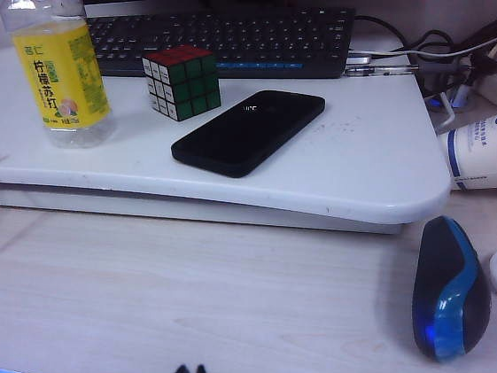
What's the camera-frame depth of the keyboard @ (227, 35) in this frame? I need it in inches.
Roughly 22.2 in from the viewpoint.
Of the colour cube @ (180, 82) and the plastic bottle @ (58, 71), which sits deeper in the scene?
The farther one is the colour cube.
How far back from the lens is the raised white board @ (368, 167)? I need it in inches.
About 12.6 in.
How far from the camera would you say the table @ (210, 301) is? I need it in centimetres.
I'd say 30.2 cm.
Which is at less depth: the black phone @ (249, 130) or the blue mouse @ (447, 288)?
The blue mouse is nearer the lens.
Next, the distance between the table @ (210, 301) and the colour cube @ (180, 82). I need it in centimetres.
I'd say 23.1 cm.
